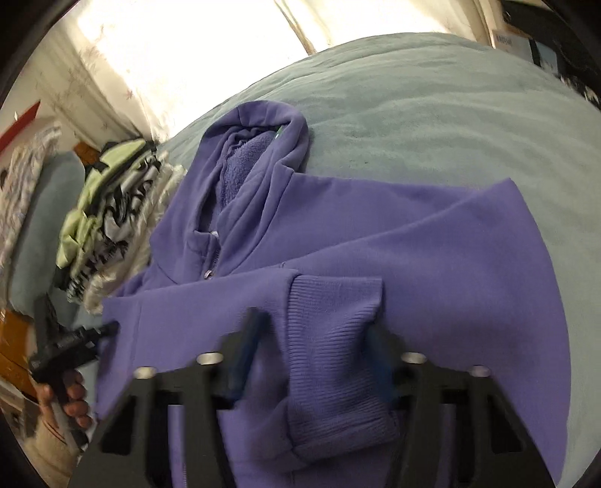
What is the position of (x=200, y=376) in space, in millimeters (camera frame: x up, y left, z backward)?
(-44, 37, -68)

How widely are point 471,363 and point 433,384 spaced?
52 millimetres

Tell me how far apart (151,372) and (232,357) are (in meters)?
0.04

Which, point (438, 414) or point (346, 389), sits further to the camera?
point (346, 389)

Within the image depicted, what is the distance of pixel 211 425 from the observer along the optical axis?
4.8 cm

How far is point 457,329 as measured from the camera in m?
0.10

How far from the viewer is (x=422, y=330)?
10.3 cm

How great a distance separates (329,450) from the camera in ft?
0.26

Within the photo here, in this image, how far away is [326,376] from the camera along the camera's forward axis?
0.09 m

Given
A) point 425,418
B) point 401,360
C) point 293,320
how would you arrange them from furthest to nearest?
point 293,320 > point 401,360 > point 425,418

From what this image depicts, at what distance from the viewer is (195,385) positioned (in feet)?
0.21

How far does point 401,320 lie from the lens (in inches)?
4.28

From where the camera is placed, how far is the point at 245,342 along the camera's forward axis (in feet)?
0.29

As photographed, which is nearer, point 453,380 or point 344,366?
point 453,380

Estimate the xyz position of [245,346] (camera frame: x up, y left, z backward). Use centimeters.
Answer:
(-3.8, 2.5, -8.8)

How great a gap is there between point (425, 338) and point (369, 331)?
3.3 centimetres

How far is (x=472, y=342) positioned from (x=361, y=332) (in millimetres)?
62

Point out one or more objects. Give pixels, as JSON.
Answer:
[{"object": "pale blue bed", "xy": [432, 98]}, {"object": "purple hooded sweatshirt", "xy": [413, 240]}]
